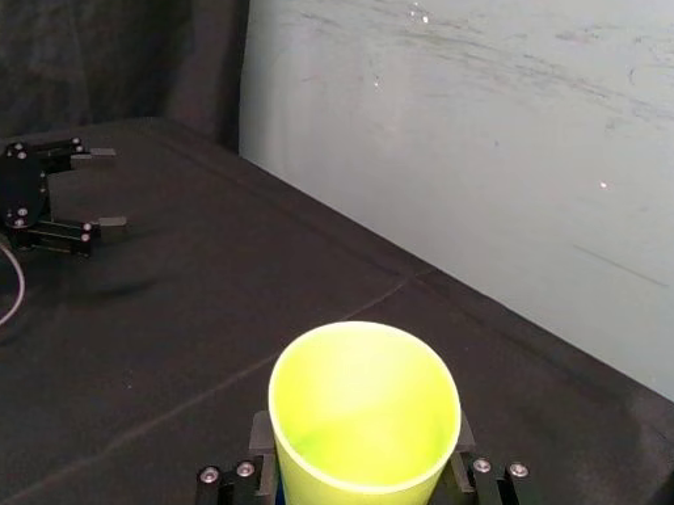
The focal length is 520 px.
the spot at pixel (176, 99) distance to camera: 91.2 centimeters
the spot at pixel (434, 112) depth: 79.3 centimeters
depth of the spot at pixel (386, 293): 47.7 centimeters
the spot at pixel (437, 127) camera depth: 79.7 centimeters
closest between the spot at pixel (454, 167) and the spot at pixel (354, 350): the spot at pixel (354, 350)
